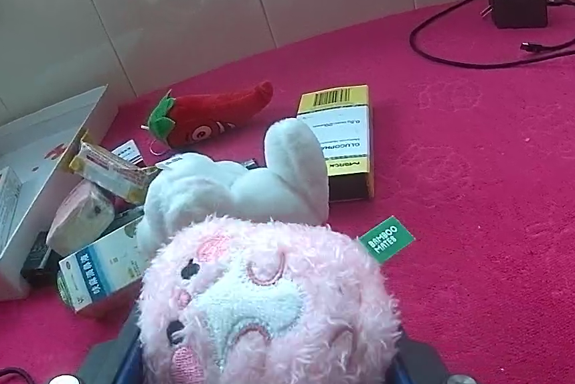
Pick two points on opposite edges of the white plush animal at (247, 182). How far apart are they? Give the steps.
Real size ≈ 9.1 cm
Edges: (145, 202), (325, 167)
Size in the image = sqrt((325 - 145)^2 + (202 - 167)^2) = 183 px
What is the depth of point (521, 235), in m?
0.19
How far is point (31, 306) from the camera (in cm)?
27.2
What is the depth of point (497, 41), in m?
0.36
